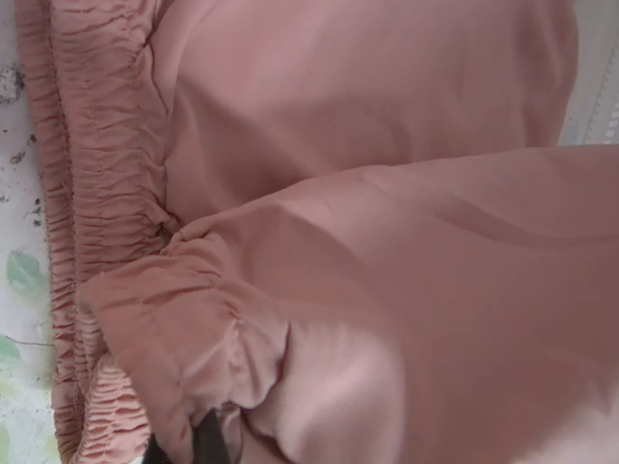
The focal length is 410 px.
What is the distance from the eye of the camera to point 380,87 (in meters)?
0.242

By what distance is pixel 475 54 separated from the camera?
0.304 meters

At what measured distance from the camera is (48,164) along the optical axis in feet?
0.432

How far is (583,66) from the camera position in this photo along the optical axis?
1.755ft

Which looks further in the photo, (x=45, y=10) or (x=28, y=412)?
(x=28, y=412)

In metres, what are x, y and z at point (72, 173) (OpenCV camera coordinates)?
(-0.085, -0.020, 0.130)

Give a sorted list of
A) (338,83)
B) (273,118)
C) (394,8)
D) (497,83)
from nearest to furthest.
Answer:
(273,118) < (338,83) < (394,8) < (497,83)

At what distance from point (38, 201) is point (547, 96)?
358 millimetres

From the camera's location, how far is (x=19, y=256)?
5.35 inches

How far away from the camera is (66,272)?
145mm

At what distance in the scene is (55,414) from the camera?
152 mm

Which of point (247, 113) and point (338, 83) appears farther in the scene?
point (338, 83)

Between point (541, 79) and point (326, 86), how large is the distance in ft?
0.689

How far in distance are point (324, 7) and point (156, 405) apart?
189mm

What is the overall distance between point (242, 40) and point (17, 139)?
0.102m

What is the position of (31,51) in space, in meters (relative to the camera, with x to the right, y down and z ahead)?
(-0.097, -0.060, 0.121)

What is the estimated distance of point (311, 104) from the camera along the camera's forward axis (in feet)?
0.680

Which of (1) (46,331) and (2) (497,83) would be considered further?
(2) (497,83)

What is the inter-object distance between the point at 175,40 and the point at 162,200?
6.0 centimetres

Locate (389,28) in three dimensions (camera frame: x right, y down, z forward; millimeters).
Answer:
(41, -106, 242)

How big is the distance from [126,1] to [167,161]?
0.191 feet

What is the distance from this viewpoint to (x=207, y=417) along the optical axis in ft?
0.289

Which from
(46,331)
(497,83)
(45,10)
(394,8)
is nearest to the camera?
(45,10)
